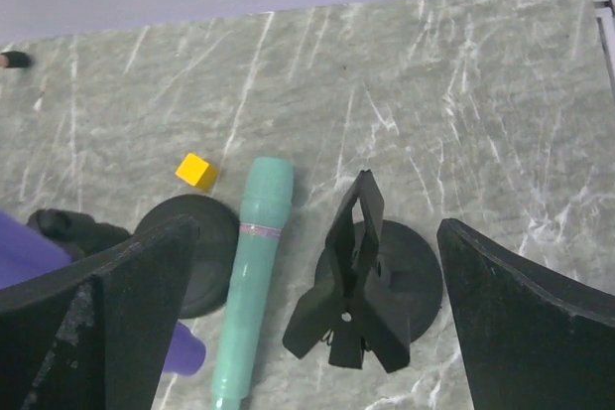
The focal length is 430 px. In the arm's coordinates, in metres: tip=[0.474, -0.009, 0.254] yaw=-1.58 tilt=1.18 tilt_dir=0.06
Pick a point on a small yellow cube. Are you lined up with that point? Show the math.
Small yellow cube: pixel (195, 172)
Spot straight below the gripper: (322, 230)
Error right in the image ≈ -0.162 m
Error up in the image ≈ 0.092 m
Image right, in the arm's axes = (cos(yaw), sin(yaw)) = (cos(-1.58), sin(-1.58)) = (-0.009, -1.000)
Image up, in the arm's axes = (-sin(yaw), cos(yaw)) = (1.000, -0.009)
Move = error right × image right + error up × image up = -0.162 × (-0.009, -1.000) + 0.092 × (1.000, -0.009) = (0.093, 0.161) m
Target = tip + move = (0.474, -0.009) + (0.093, 0.161) = (0.567, 0.152) m
Distance to move = √(0.093² + 0.161²) = 0.186 m
Lined up (within 0.02 m)? 0.186 ≥ 0.02, so no
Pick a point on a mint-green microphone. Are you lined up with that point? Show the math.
Mint-green microphone: pixel (266, 199)
Spot straight below the gripper: (322, 230)
Error right in the image ≈ -0.086 m
Error up in the image ≈ 0.060 m
Image right, in the arm's axes = (cos(yaw), sin(yaw)) = (cos(-1.58), sin(-1.58)) = (-0.009, -1.000)
Image up, in the arm's axes = (-sin(yaw), cos(yaw)) = (1.000, -0.009)
Move = error right × image right + error up × image up = -0.086 × (-0.009, -1.000) + 0.060 × (1.000, -0.009) = (0.061, 0.085) m
Target = tip + move = (0.474, -0.009) + (0.061, 0.085) = (0.535, 0.076) m
Distance to move = √(0.061² + 0.085²) = 0.105 m
Lined up (within 0.02 m)? 0.105 ≥ 0.02, so no
